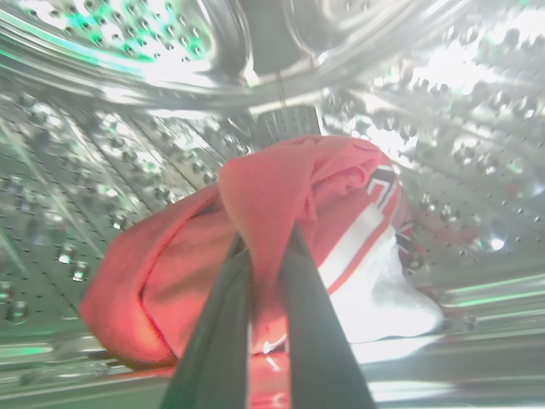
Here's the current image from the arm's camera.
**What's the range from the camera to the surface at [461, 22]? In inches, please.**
9.2 inches

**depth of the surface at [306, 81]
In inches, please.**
12.1 inches

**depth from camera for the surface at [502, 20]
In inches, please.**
8.5 inches

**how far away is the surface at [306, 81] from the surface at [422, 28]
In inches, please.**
4.7 inches

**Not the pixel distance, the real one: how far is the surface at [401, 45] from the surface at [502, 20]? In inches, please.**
3.2 inches

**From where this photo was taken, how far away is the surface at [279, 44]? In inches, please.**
11.1 inches

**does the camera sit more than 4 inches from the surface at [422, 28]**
Yep

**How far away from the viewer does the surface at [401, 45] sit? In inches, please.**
10.5 inches

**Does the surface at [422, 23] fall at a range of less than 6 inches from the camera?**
Nope

